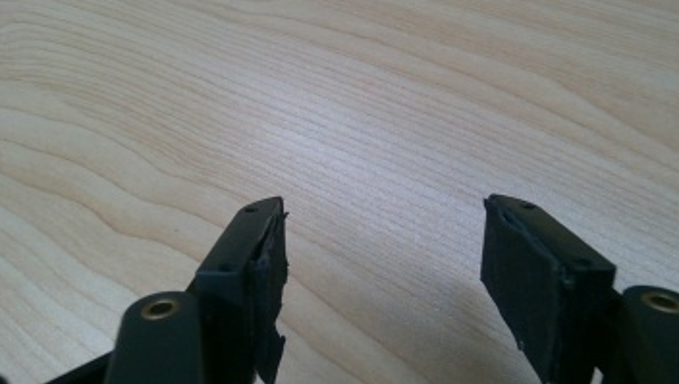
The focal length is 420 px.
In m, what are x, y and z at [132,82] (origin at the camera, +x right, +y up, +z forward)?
(-0.093, 0.050, 0.192)

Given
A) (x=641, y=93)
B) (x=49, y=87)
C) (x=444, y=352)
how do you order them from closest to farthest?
1. (x=444, y=352)
2. (x=641, y=93)
3. (x=49, y=87)

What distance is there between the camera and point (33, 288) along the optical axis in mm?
150

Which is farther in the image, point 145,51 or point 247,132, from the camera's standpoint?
point 145,51

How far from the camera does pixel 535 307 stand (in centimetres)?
7.5

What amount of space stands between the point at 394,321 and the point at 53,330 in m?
0.11

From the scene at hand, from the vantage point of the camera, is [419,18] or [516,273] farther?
[419,18]

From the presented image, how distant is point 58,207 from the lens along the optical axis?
0.543 ft

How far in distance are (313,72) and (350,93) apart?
2.0 cm

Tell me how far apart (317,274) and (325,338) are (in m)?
0.02

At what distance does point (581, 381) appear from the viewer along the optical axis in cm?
7.0

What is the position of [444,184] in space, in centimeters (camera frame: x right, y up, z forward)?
(3.6, 0.3, 14.2)

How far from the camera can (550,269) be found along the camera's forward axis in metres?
0.07

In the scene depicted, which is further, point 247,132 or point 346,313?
point 247,132

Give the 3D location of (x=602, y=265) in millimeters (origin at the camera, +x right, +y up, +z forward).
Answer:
(42, -12, 66)

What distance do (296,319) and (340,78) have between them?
0.10 meters

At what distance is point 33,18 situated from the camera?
0.754ft

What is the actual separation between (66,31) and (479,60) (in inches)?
8.07

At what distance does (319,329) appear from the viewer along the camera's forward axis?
127 millimetres

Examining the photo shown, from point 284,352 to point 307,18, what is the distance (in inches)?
5.63

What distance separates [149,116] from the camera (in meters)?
0.18

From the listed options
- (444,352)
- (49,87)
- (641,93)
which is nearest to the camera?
(444,352)

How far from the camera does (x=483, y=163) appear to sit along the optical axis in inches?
5.64
